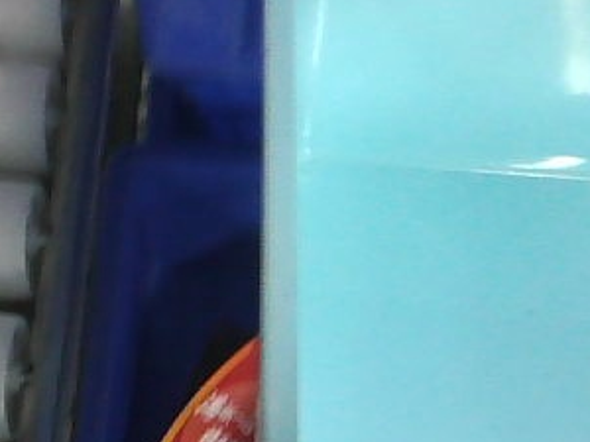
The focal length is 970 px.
### Could you check if pixel (555,105) is closer to the camera than 10 cm?
No.

### Compare the depth of pixel (276,362) and pixel (303,22); which is closer to the camera?
pixel (276,362)

### How much distance separates the camera from pixel (370,89) (cm)? Round it. Digits only.
23

### Where along the depth axis is pixel (79,201), counting from the camera (cm)? Round it. Digits only.
27

